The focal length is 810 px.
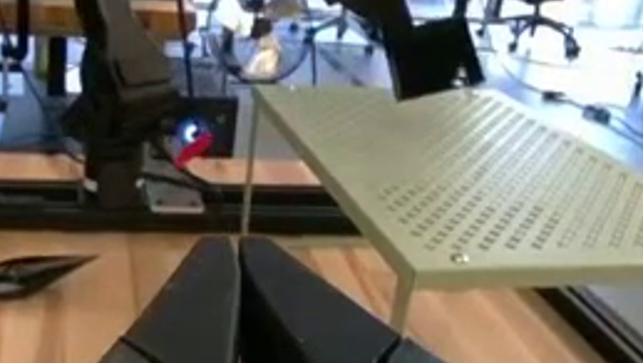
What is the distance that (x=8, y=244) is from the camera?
673 mm

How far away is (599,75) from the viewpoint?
15.905 ft

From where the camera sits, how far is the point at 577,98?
448.9cm

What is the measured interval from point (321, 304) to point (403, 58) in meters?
0.54

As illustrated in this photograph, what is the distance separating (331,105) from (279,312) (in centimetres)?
57.7

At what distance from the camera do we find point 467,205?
50.5 cm

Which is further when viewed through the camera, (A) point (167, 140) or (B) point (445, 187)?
(A) point (167, 140)

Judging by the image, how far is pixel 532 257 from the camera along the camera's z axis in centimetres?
45.1

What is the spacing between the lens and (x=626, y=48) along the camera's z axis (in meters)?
5.13

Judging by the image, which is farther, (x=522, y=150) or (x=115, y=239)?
(x=115, y=239)

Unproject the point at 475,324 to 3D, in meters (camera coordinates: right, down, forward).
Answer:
(0.118, 0.112, 0.676)

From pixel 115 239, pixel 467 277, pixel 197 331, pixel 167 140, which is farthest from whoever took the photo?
pixel 167 140

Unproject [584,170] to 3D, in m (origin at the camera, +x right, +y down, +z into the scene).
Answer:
(0.176, -0.009, 0.592)

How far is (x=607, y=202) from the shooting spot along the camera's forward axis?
541 millimetres

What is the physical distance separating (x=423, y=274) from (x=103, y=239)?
1.250 ft

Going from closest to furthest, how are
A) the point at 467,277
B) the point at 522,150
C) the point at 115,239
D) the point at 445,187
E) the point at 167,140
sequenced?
the point at 467,277 < the point at 445,187 < the point at 522,150 < the point at 115,239 < the point at 167,140

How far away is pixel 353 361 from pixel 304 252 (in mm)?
672

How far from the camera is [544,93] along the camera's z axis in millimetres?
4508

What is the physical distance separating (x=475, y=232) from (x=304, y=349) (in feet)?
1.31

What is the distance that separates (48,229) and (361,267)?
28.2cm

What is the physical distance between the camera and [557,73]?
4.83 metres

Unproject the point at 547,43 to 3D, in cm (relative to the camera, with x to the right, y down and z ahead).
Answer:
(132.0, -82.9, 508.4)
